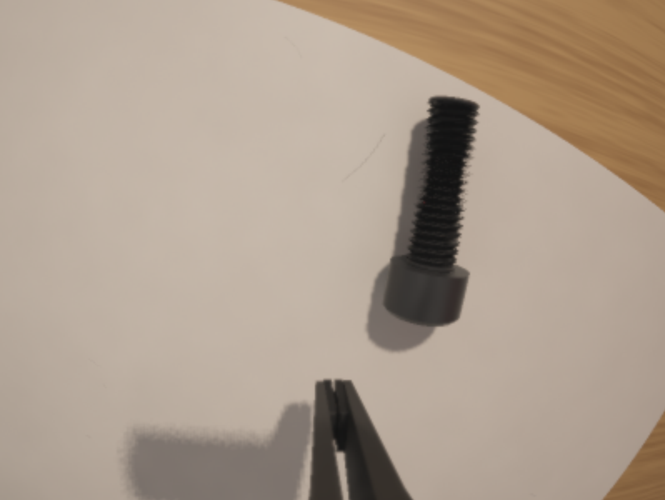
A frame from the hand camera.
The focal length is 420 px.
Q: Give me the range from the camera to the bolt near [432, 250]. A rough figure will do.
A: 12 cm
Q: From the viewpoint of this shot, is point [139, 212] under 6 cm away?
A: no
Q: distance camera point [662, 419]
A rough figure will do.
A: 17 cm
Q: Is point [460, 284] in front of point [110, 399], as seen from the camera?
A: yes
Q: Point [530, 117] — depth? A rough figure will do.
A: 13 cm
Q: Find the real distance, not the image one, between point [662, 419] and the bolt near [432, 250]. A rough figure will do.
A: 19 cm
